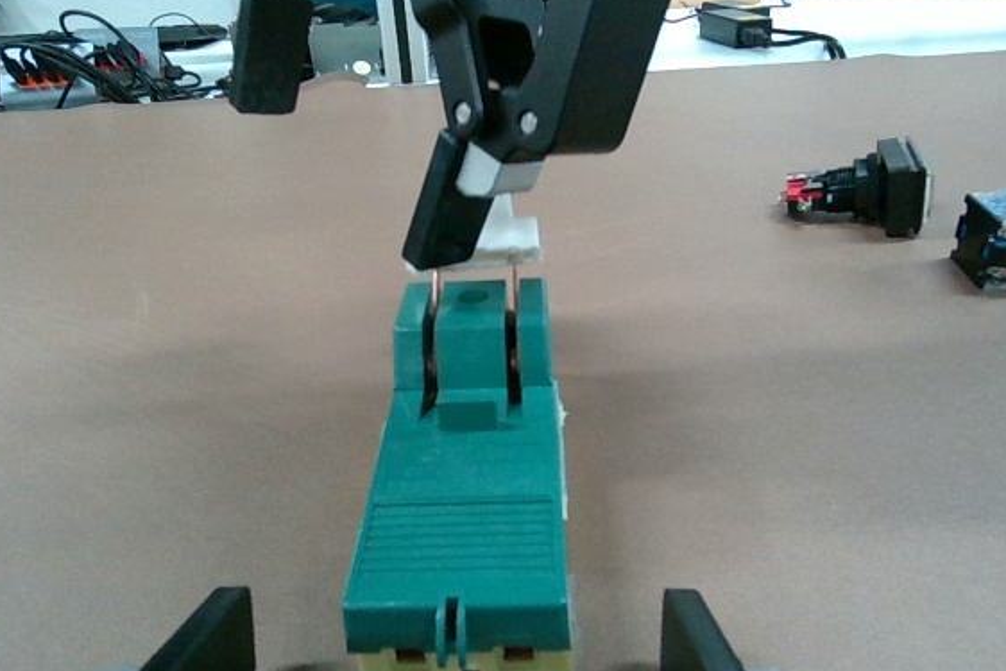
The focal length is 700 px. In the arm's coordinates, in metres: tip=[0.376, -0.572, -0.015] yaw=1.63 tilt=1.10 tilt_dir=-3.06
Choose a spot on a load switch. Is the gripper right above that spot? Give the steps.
Load switch: at (459, 494)
Going straight down, the gripper lands at: (456, 629)
Offset right in the picture: about 0.004 m
Offset up in the picture: about 0.006 m
Picture right, in the arm's axes = (cos(yaw), sin(yaw)) = (cos(1.63), sin(1.63)) = (-0.059, 0.998)
Picture up, in the arm's axes = (-sin(yaw), cos(yaw)) = (-0.998, -0.059)
Move = offset right * picture right + offset up * picture up = 0.004 * (-0.059, 0.998) + 0.006 * (-0.998, -0.059) = (-0.006, 0.004) m
Target = tip + move = (0.376, -0.572) + (-0.006, 0.004) = (0.370, -0.568) m
Length of the move = sqrt((-0.006)^2 + 0.004^2) = 0.007 m
Lined up (within 0.02 m)? 0.007 < 0.02, so yes
